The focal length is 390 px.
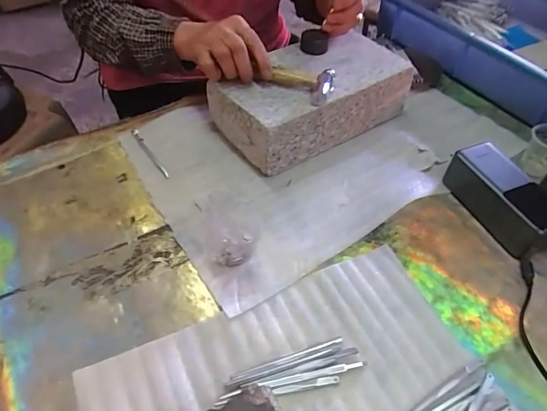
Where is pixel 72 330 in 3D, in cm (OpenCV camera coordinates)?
(-18.3, 11.4, 35.4)

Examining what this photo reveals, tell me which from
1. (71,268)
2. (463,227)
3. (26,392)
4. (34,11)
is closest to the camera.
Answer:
(26,392)

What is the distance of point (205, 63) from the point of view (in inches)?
18.68

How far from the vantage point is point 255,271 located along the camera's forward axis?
39.7 cm

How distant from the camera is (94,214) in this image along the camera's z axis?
1.457 ft

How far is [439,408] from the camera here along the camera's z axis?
314mm

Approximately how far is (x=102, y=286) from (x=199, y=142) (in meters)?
0.233

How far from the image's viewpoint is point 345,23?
0.529 m

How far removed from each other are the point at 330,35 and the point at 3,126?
669mm

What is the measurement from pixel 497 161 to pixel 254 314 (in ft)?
1.064

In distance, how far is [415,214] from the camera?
458 mm

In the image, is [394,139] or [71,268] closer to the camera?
[71,268]

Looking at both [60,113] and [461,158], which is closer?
[461,158]

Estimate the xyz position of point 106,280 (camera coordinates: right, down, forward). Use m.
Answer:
(-0.167, 0.075, 0.389)

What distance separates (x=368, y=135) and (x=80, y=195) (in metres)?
0.382

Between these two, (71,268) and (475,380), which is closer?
(475,380)

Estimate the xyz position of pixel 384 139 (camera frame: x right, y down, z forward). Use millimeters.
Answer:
(153, -91, 538)

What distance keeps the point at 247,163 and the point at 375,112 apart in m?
0.192

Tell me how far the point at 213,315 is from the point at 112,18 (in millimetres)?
457

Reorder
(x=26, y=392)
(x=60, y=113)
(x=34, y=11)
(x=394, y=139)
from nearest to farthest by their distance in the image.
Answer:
1. (x=26, y=392)
2. (x=394, y=139)
3. (x=60, y=113)
4. (x=34, y=11)

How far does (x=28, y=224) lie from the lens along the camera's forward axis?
1.415ft

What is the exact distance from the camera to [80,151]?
1.698 feet

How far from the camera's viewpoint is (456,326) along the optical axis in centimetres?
36.6
